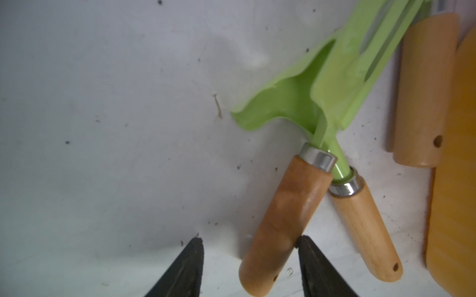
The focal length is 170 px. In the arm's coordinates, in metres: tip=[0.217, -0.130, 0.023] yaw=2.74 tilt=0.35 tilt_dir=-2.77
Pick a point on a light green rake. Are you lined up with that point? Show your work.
Light green rake: pixel (280, 218)
Going straight down, the gripper lands at: (241, 229)
Error right in the picture ≈ 0.016 m
Error up in the picture ≈ 0.018 m
Picture right, in the arm's axes = (cos(yaw), sin(yaw)) = (cos(2.74), sin(2.74)) = (-0.920, 0.391)
Picture up, in the arm's axes = (-sin(yaw), cos(yaw)) = (-0.391, -0.920)
Move = error right · picture right + error up · picture up = 0.016 · (-0.920, 0.391) + 0.018 · (-0.391, -0.920) = (-0.022, -0.010) m
Target = tip + move = (0.217, -0.130) + (-0.022, -0.010) = (0.195, -0.140) m
Length of the move = √((-0.022)² + (-0.010)²) = 0.024 m
Lined up (within 0.02 m)? 0.024 ≥ 0.02, so no
